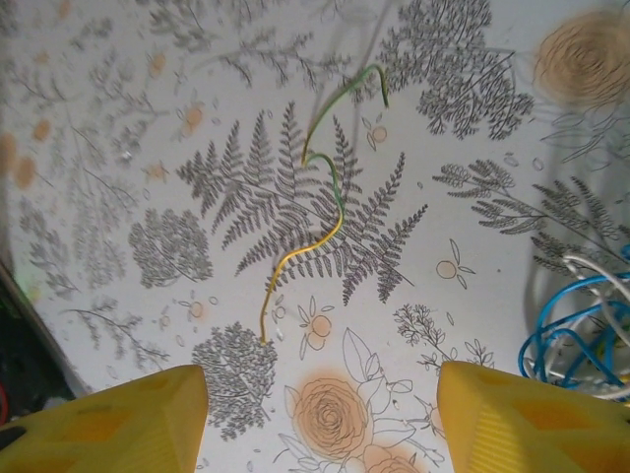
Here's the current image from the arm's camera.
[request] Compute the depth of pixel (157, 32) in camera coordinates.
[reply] Pixel (157, 32) sits about 27.0 cm away.
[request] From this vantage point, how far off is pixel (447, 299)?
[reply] Close to 16.9 cm.
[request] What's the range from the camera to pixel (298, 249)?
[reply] It's about 20.2 cm away.
